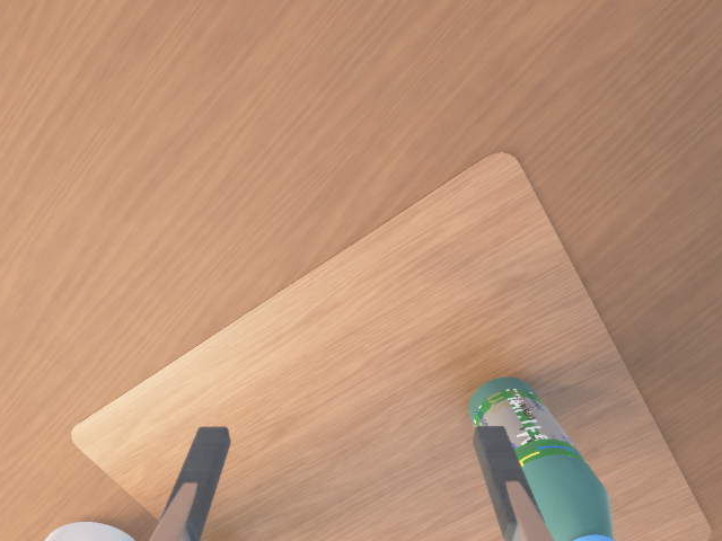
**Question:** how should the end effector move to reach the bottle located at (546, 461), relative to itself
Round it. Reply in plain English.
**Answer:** It's 0.11 m right, 0.09 m down and 0.06 m forward.

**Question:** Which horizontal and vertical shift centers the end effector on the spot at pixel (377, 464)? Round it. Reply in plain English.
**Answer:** The offset is 0.02 m right and 0.18 m down.

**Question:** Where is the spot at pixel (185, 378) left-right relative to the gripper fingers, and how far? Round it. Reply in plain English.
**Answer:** 0.12 m left, roughly.

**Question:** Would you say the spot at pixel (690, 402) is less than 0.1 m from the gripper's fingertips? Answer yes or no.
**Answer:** No.

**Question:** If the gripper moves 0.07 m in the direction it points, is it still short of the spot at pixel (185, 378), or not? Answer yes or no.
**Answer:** Yes.

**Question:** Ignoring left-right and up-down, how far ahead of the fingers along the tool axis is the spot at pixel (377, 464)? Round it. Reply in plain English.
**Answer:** That'd be 0.13 m.

